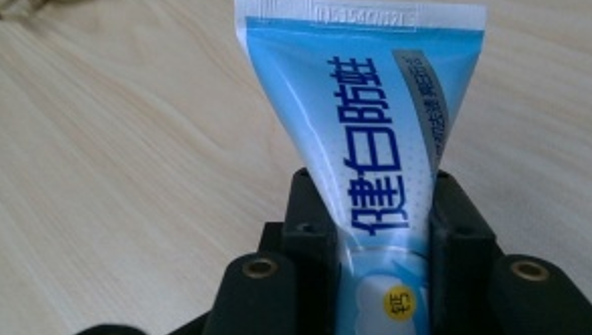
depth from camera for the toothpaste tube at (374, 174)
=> ~8.3 cm.
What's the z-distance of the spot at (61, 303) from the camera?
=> ~18.0 cm.
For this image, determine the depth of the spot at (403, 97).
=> ~8.9 cm.
